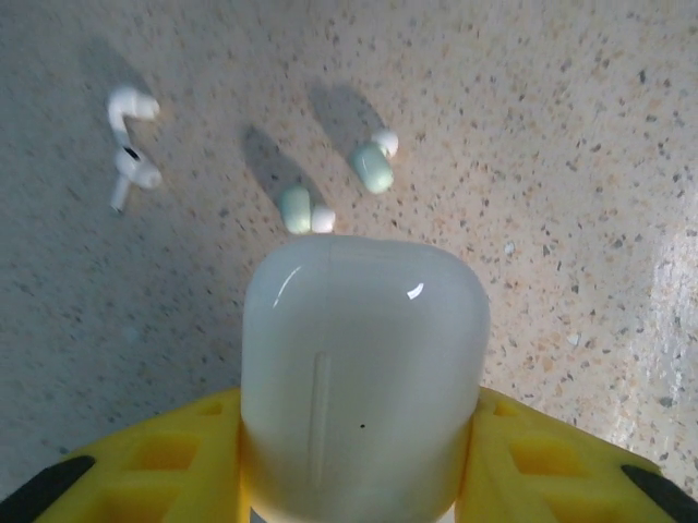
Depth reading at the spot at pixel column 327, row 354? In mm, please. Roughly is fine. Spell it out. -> Sixty-seven millimetres
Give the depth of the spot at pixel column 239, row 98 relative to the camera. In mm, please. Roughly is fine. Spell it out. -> Two hundred six millimetres
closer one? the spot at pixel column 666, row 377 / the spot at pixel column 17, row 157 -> The spot at pixel column 666, row 377
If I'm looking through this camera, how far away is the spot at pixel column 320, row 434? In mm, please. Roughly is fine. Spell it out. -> Sixty-nine millimetres
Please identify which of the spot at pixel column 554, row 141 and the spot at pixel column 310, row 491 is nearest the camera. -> The spot at pixel column 310, row 491
